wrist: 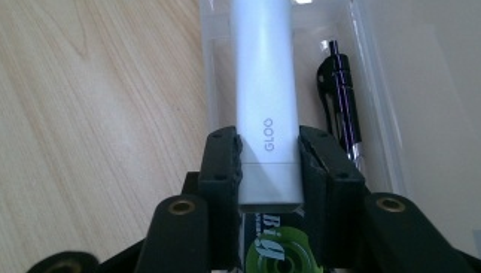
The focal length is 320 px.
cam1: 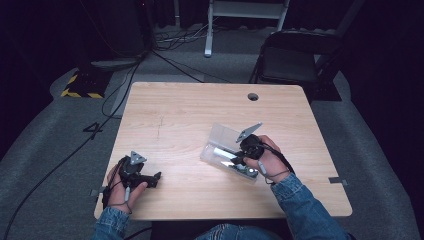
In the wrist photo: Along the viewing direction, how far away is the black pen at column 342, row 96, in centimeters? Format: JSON {"value_cm": 15.2}
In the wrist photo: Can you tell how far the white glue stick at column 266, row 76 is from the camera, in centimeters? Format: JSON {"value_cm": 10.1}
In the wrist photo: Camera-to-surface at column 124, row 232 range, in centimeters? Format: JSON {"value_cm": 15.4}
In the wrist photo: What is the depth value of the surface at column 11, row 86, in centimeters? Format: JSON {"value_cm": 17.5}
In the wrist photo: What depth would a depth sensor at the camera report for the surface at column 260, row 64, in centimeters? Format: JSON {"value_cm": 10.2}
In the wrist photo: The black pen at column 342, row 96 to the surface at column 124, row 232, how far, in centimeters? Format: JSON {"value_cm": 12.1}
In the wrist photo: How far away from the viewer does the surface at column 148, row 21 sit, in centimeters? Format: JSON {"value_cm": 17.8}
